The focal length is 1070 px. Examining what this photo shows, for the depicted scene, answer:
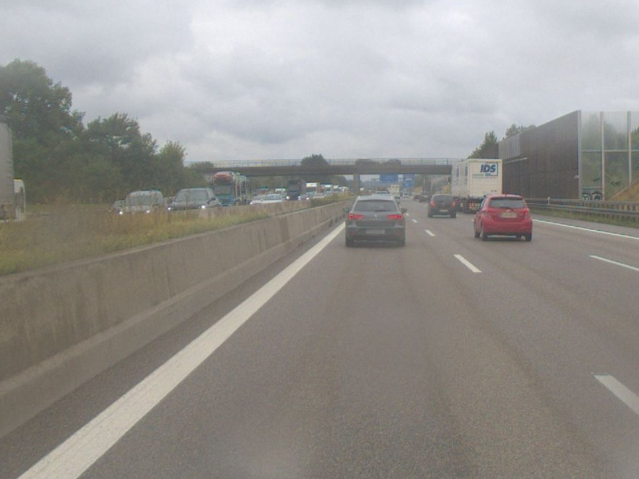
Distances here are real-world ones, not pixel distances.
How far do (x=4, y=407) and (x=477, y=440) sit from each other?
294 cm

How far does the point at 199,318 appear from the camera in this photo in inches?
517

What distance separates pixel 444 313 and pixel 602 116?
6637 centimetres

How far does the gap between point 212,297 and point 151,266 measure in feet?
11.0

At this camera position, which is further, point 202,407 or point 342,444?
point 202,407

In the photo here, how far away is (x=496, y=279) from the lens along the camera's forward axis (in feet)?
62.5

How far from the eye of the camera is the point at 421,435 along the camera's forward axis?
688 cm

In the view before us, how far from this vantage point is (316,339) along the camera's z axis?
1151 centimetres

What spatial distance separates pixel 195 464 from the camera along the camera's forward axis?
20.2 ft

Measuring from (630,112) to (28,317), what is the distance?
73.7 meters

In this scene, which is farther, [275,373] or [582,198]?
[582,198]

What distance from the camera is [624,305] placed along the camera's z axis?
576 inches

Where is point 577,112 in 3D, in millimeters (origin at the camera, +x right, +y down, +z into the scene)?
(18420, -8638, 74856)

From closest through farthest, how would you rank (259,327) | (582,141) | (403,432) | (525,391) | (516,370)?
(403,432), (525,391), (516,370), (259,327), (582,141)

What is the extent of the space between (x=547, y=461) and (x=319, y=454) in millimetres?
1340

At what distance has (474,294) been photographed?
16163 millimetres

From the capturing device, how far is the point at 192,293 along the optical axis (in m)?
13.6

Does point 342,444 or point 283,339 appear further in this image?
point 283,339

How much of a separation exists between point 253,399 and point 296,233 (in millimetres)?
22175

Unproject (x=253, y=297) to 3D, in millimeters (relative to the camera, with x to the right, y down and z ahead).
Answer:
(-952, 800, 15790)

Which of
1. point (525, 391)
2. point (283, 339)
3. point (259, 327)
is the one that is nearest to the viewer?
point (525, 391)

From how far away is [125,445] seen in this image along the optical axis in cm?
670

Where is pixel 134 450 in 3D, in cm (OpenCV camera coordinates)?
(-109, 118, 650)
